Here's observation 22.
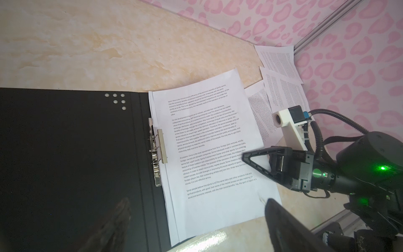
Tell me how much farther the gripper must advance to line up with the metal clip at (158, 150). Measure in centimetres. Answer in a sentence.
Along the gripper's pointing direction, the metal clip at (158, 150) lies ahead of the fingertips by 17.9 cm.

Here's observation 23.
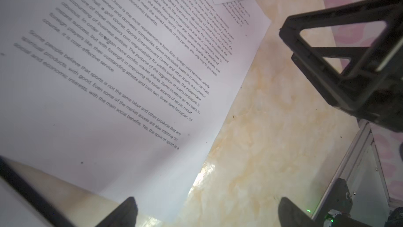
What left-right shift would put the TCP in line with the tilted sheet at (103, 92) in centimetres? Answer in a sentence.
Centering the tool tip on the tilted sheet at (103, 92) calls for a sideways translation of 8.9 cm to the left.

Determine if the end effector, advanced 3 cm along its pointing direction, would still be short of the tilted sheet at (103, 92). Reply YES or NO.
YES

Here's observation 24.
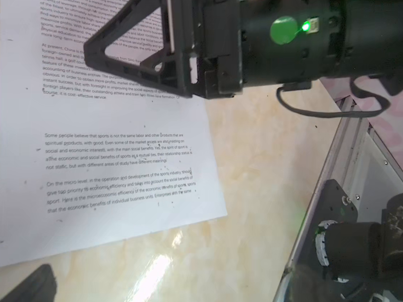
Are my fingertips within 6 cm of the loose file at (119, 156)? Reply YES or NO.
NO

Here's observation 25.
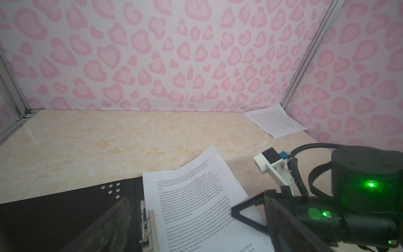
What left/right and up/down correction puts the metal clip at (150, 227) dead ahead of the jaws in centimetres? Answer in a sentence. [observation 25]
To point right at the metal clip at (150, 227), I need to shift 8.0 cm to the left and 17.7 cm down.

